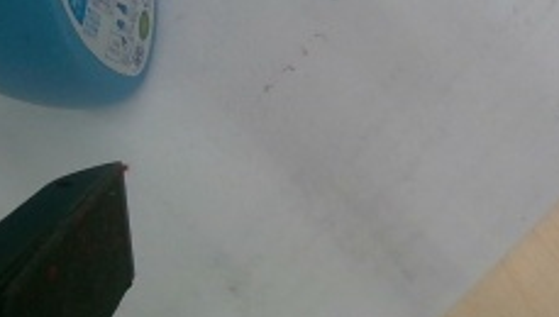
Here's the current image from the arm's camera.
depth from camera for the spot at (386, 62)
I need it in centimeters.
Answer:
Looks like 23.2cm.
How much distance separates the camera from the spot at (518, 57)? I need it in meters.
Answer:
That's 0.226m.
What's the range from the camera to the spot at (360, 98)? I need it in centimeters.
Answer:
23.4cm.
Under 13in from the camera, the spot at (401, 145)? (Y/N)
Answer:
Y
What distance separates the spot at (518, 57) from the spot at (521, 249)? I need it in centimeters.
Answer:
About 8.6cm.
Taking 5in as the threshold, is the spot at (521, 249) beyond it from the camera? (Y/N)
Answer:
Y
